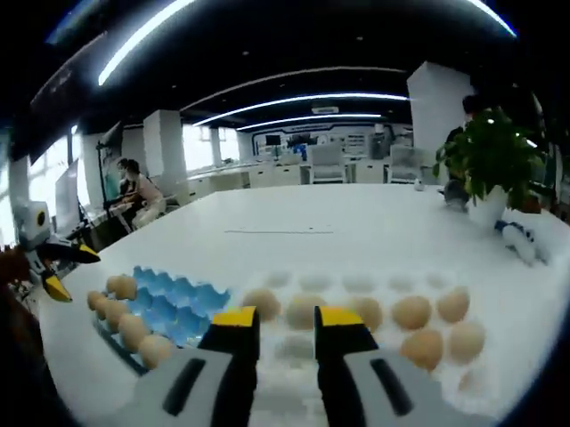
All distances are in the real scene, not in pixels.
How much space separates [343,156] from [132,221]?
2840 mm

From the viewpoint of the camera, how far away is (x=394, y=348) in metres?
0.110

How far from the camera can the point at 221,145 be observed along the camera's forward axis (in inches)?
219.80

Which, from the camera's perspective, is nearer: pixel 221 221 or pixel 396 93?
pixel 221 221

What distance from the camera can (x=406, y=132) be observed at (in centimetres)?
497.3

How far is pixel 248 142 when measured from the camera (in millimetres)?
6096

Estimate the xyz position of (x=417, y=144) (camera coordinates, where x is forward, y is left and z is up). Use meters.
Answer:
(2.688, -2.437, 1.421)

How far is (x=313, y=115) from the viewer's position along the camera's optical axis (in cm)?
546.8

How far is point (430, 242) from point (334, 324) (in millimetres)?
364

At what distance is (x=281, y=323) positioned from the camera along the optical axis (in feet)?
0.523

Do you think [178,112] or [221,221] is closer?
[221,221]

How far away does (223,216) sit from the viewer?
623 mm

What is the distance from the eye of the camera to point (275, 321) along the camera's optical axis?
162 millimetres

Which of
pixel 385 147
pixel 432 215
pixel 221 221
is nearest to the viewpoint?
pixel 432 215

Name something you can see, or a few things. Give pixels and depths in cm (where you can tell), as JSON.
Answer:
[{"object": "desk", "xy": [356, 240], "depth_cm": 36.8}, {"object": "white tray", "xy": [474, 381]}]

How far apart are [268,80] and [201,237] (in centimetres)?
408.4

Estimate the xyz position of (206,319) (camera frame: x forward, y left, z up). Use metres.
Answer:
(0.171, 0.089, -0.110)

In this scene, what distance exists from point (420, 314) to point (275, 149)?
19.455ft
